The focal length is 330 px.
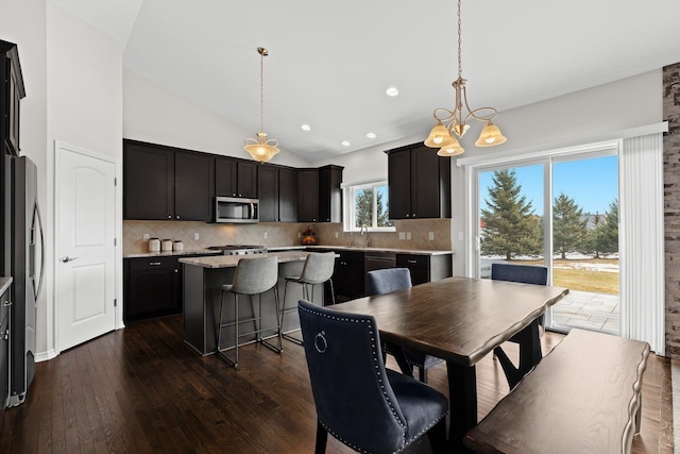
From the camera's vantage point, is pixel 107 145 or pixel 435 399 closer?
pixel 435 399

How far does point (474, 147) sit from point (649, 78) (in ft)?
5.77

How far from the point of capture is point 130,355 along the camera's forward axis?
3.13 metres

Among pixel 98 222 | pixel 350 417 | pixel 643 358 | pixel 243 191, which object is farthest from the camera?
pixel 243 191

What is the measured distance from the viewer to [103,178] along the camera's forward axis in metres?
3.75

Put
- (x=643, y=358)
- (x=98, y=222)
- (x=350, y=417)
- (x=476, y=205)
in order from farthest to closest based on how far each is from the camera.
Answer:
(x=476, y=205) → (x=98, y=222) → (x=643, y=358) → (x=350, y=417)

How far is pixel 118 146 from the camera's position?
3961 mm

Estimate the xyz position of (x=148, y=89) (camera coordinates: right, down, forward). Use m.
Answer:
(-2.91, -2.08, 4.96)

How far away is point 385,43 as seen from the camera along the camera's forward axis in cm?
342

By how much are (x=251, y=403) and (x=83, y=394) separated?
1261 mm

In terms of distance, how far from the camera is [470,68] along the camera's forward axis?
351 centimetres

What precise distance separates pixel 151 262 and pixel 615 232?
5.53 meters

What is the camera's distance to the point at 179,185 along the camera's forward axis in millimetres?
4980

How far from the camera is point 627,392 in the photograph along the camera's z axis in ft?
4.74

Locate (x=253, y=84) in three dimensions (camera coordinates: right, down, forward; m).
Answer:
(-1.25, -2.05, 4.72)

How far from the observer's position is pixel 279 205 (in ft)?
20.7

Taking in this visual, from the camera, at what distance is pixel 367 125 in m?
5.21

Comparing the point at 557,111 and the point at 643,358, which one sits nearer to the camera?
the point at 643,358

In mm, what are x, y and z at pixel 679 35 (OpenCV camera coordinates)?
(2864, -1613, 2762)

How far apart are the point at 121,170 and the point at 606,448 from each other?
4807 mm

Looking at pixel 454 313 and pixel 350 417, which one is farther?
pixel 454 313

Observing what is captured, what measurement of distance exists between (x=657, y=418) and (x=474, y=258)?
2.53 meters

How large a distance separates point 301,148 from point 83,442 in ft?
18.1
